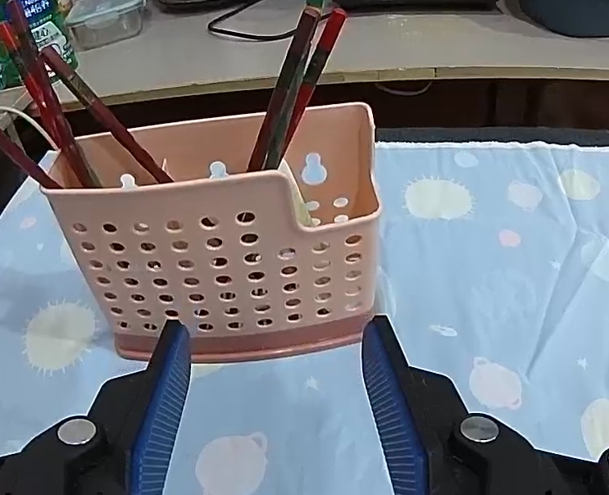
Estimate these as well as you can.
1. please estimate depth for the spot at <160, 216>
0.253 metres
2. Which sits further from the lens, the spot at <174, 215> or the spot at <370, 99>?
the spot at <370, 99>
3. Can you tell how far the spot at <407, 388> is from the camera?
0.095 metres
